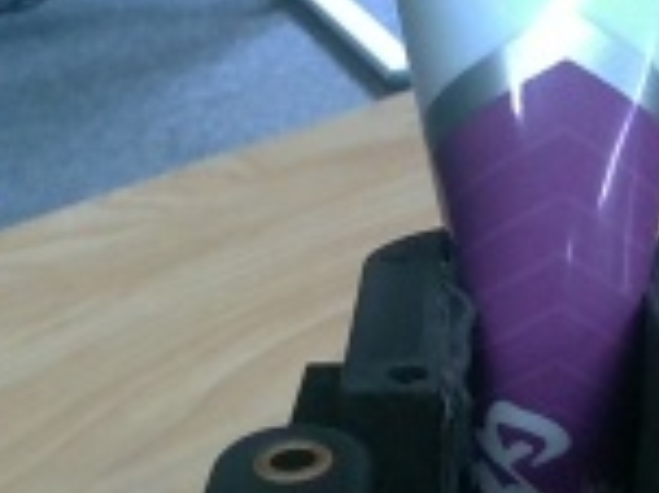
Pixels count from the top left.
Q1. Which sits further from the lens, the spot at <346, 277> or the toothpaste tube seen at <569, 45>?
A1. the spot at <346, 277>

